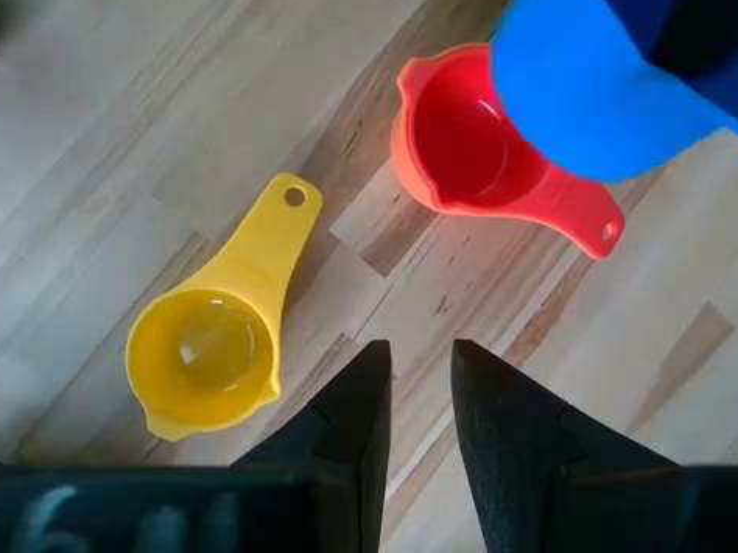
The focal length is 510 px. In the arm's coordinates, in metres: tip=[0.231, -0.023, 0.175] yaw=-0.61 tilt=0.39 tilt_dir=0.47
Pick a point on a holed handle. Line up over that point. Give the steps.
Holed handle: at (586, 211)
Spot straight below the gripper: (337, 308)
Gap right in the image ≈ 0.126 m
Gap up in the image ≈ 0.053 m
Image right, in the arm's axes = (cos(yaw), sin(yaw)) = (cos(-0.61), sin(-0.61)) = (0.820, -0.573)
Image up, in the arm's axes = (-sin(yaw), cos(yaw)) = (0.573, 0.820)
Move = gap right × image right + gap up × image up = 0.126 × (0.820, -0.573) + 0.053 × (0.573, 0.820) = (0.134, -0.029) m
Target = tip + move = (0.231, -0.023) + (0.134, -0.029) = (0.365, -0.052) m
Distance to move = √(0.134² + (-0.029)²) = 0.137 m
Already lined up (within 0.02 m)? 0.137 ≥ 0.02, so no
